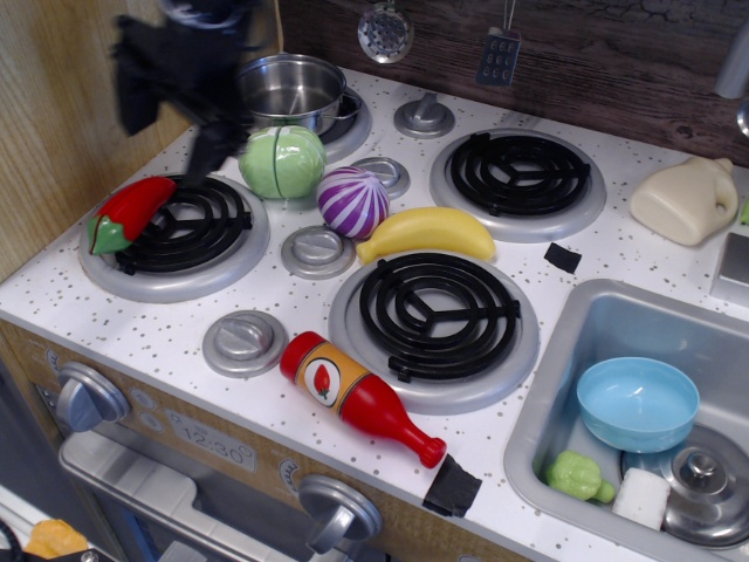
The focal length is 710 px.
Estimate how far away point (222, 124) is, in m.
0.409
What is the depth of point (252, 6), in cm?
39.2
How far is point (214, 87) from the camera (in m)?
0.407
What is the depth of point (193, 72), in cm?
38.9
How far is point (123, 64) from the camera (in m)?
0.414
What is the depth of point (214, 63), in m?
0.399
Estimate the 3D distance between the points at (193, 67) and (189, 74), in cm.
0.7
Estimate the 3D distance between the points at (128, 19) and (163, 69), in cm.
4.3
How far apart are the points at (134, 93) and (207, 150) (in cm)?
5.9
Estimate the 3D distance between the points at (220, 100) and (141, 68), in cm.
5.9
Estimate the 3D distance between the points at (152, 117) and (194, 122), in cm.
5.6
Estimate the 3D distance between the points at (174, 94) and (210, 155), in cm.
4.2
